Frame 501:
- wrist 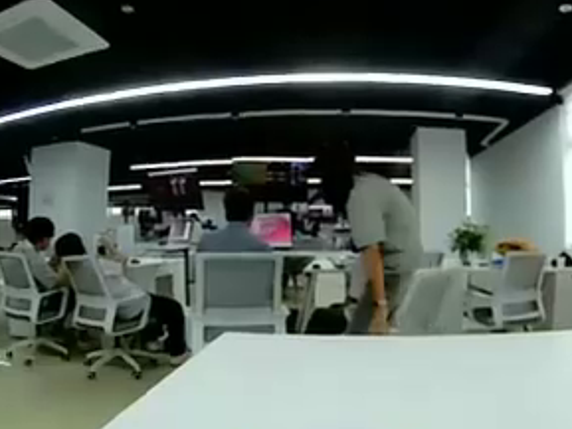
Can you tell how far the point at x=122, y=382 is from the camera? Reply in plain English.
The point at x=122, y=382 sits 2.75 m from the camera.
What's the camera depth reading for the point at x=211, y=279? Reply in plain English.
The point at x=211, y=279 has a depth from the camera of 2.42 m.
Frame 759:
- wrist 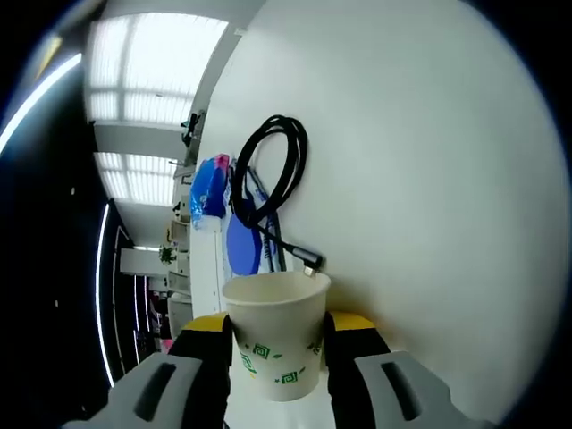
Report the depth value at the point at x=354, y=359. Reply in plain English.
Measured from the camera, the point at x=354, y=359 is 0.06 m away.
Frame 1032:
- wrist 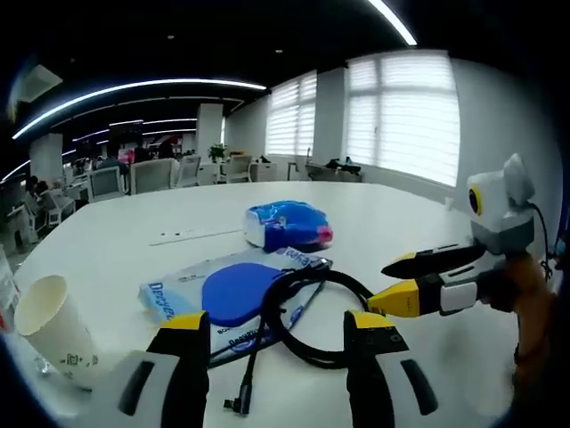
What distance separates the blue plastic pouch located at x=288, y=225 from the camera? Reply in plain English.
The blue plastic pouch located at x=288, y=225 sits 0.31 m from the camera.
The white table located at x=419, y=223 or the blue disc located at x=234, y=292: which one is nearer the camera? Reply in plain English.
Weighing the white table located at x=419, y=223 against the blue disc located at x=234, y=292 for camera distance, the nearer is the blue disc.
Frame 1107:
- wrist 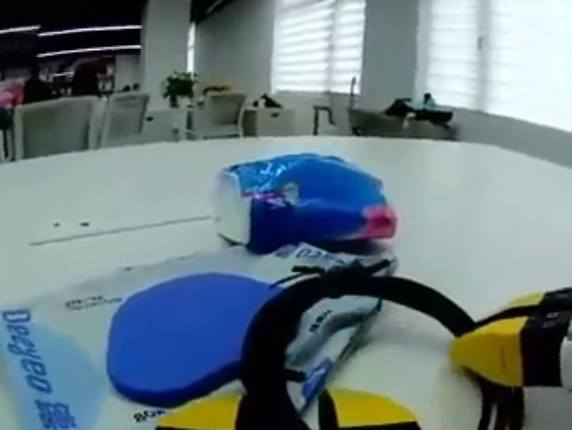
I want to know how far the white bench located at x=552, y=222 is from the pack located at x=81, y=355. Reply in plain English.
The estimated distance from the pack located at x=81, y=355 to the white bench located at x=552, y=222 is 0.58 m.
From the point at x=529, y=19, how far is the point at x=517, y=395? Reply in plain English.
A straight line from the point at x=529, y=19 to the point at x=517, y=395 would be 2.50 m long.
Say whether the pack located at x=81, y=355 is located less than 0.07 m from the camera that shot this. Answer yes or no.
no
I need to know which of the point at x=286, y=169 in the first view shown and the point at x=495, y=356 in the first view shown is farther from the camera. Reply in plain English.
Comparing the point at x=286, y=169 in the first view shown with the point at x=495, y=356 in the first view shown, the object at greater depth is the point at x=286, y=169 in the first view shown.
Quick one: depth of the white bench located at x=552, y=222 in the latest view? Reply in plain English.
The z-distance from the camera to the white bench located at x=552, y=222 in the latest view is 0.43 m.
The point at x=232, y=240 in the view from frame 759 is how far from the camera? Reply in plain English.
The photo places the point at x=232, y=240 in the view from frame 759 at a depth of 0.25 m.
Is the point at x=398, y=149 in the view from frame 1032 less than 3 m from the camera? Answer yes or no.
yes
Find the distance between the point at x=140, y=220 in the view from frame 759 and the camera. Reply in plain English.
Measured from the camera, the point at x=140, y=220 in the view from frame 759 is 4.40 m away.
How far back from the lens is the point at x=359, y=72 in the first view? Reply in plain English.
From where the picture was taken, the point at x=359, y=72 in the first view is about 4.31 m away.
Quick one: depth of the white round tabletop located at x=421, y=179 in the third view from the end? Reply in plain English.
The distance from the camera to the white round tabletop located at x=421, y=179 in the third view from the end is 0.08 m.
